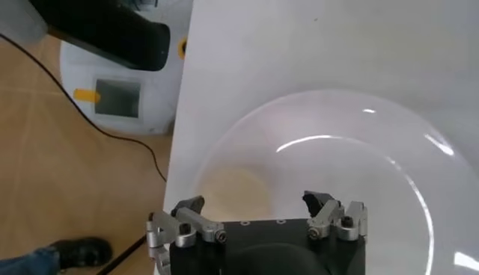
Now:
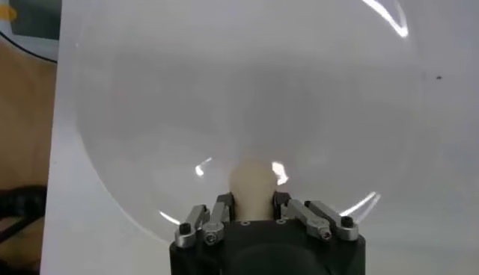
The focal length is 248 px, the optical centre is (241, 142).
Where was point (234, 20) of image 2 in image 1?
[307, 170]
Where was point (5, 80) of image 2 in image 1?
[80, 143]
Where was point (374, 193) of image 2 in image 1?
out of view
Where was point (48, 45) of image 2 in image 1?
[120, 121]
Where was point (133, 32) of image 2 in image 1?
[225, 183]
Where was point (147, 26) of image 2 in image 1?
[236, 177]
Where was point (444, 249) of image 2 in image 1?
out of view
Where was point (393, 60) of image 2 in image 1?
[454, 206]
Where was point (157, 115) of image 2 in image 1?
hidden
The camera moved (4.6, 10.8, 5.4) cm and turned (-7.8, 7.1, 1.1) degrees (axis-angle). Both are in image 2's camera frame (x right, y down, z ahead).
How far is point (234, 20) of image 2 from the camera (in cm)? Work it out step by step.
In image 1: (307, 170)
Lens distortion: small
Without the rotation = (307, 170) rotated by (7.8, -7.1, -1.1) degrees = (275, 135)
Disparity in y = 135 - 20 = 115 px
Pixels from centre = 135 - 142 = -7 px
Depth = (focal length * move down - pixels from centre * move ahead) / disparity = (248 * 10.8 - (-7) * 5.4) / 115 = (2678.4 - (-37.8)) / 115 = 2716.2 / 115 = 23.6 cm
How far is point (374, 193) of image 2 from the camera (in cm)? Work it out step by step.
In image 1: out of view, so can't triangulate
Depth ~ 24.9 cm
